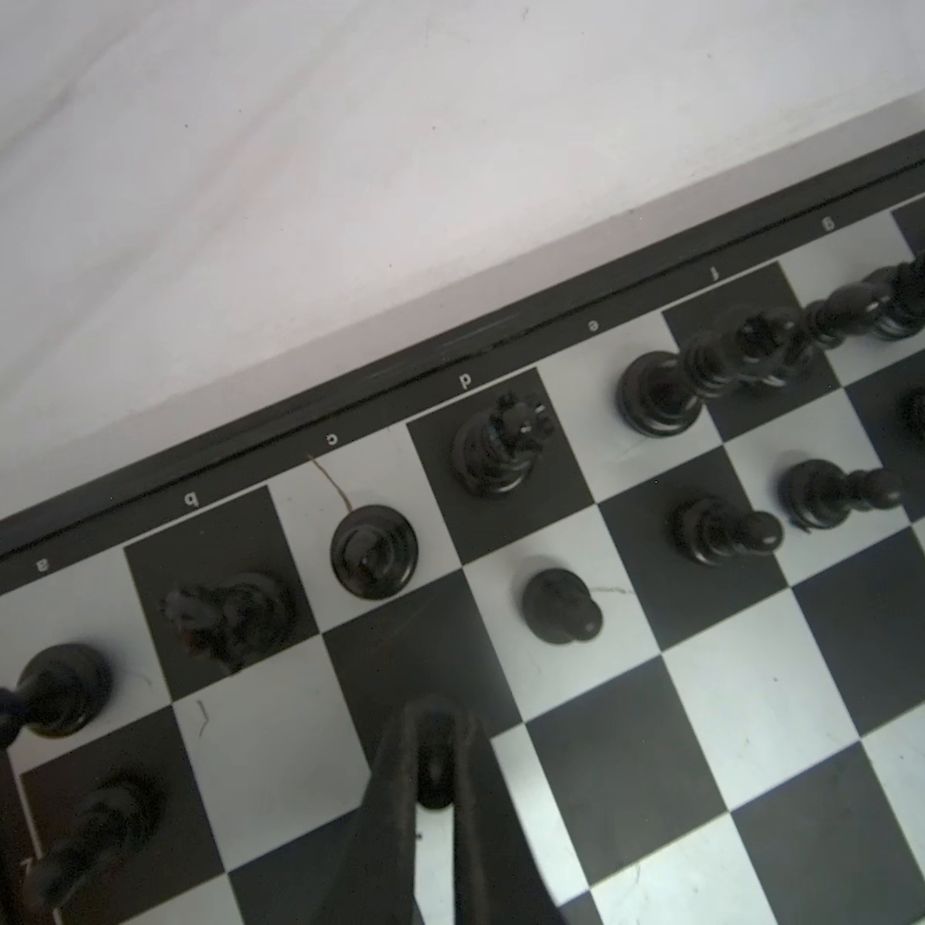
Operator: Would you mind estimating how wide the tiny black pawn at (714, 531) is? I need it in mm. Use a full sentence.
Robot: The true width of the tiny black pawn at (714, 531) is 13 millimetres.
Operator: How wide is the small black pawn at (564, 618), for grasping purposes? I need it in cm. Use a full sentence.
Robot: The small black pawn at (564, 618) has a width of 1.6 centimetres.
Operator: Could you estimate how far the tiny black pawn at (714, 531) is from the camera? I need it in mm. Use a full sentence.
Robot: Seen from the camera, the tiny black pawn at (714, 531) lies at a depth of 117 millimetres.
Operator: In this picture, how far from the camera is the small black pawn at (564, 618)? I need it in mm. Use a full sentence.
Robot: Seen from the camera, the small black pawn at (564, 618) lies at a depth of 112 millimetres.
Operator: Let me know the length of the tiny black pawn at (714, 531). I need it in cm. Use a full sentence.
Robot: The longest visible dimension of the tiny black pawn at (714, 531) is 2.3 centimetres.
